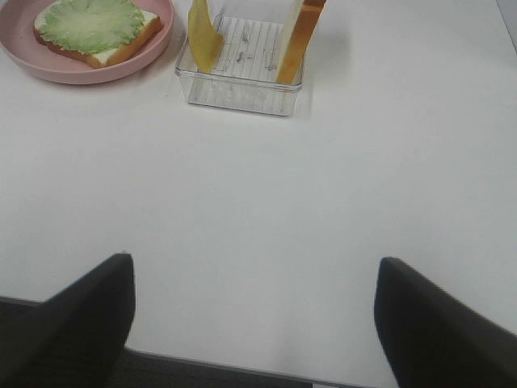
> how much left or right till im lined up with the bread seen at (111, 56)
Close to 16 centimetres to the left.
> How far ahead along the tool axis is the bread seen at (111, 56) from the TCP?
Looks like 38 centimetres.
